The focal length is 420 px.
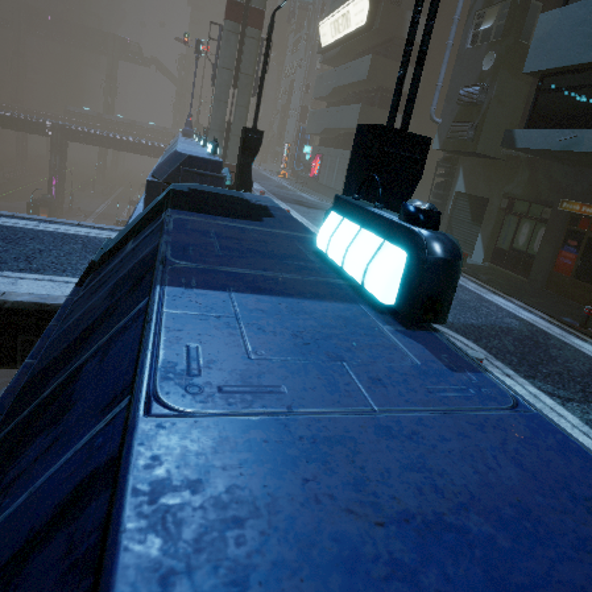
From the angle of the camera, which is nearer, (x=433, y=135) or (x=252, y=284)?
(x=252, y=284)

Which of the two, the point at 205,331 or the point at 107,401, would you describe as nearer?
the point at 107,401

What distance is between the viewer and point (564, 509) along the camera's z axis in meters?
0.92

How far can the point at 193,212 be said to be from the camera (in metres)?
3.38

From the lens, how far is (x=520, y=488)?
3.15 feet

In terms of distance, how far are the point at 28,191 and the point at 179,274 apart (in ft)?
286

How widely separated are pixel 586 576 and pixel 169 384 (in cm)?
96

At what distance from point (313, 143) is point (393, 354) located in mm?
55297

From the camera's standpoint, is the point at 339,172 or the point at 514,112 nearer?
the point at 514,112

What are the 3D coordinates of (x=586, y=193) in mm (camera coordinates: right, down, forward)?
(8782, -3124, 11830)

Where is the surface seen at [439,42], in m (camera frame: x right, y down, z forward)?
(9.42, -16.60, 25.72)

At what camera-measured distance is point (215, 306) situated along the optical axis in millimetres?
1650

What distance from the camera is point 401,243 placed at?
1878 mm

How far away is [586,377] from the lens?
7.02m

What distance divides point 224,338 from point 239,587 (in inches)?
32.3

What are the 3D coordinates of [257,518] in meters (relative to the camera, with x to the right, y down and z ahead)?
(-0.06, 0.38, 0.78)

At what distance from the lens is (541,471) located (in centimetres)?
103

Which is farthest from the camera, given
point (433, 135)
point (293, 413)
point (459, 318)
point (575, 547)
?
point (433, 135)

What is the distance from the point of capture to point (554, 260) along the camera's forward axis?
1297 cm

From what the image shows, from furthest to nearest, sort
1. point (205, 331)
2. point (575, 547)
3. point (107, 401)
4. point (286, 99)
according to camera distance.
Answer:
point (286, 99)
point (205, 331)
point (107, 401)
point (575, 547)

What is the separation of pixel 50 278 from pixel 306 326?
6.43 metres

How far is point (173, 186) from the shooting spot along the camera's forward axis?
4.59m

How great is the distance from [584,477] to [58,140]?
6381cm
